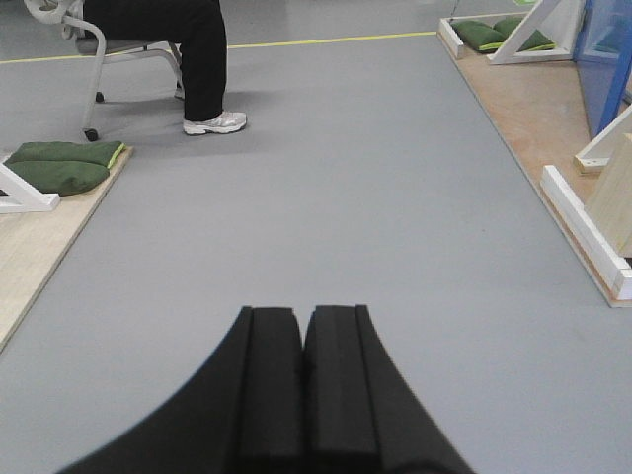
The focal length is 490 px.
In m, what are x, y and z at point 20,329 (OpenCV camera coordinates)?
(-0.766, 0.310, 1.333)

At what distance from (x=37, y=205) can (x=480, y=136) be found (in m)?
1.711

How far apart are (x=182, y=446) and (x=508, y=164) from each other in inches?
75.41

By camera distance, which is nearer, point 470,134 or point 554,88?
point 470,134

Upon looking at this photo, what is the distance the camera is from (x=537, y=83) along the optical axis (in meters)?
2.345

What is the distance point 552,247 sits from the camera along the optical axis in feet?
4.698

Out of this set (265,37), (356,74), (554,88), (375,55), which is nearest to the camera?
(554,88)

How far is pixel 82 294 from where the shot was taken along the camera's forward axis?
1422mm

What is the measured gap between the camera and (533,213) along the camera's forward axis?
1564 millimetres

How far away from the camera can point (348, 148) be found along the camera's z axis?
6.640 feet

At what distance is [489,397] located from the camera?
1056 mm

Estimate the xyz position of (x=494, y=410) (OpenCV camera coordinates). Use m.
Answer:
(0.400, 0.410, 1.032)

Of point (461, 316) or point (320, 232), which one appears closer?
point (461, 316)

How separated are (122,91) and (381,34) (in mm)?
1688

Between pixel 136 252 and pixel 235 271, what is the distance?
1.152ft

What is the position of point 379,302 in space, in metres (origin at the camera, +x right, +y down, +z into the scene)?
(0.203, 0.235, 1.303)

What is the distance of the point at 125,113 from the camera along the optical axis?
2.516 m

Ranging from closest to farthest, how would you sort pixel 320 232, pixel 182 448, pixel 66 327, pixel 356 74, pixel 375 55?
1. pixel 182 448
2. pixel 66 327
3. pixel 320 232
4. pixel 356 74
5. pixel 375 55

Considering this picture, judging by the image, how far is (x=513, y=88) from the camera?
7.633ft

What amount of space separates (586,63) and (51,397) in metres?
2.435

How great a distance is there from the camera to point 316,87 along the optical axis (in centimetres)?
259.0

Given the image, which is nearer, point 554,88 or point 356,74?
point 554,88

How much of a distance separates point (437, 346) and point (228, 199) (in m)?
0.923
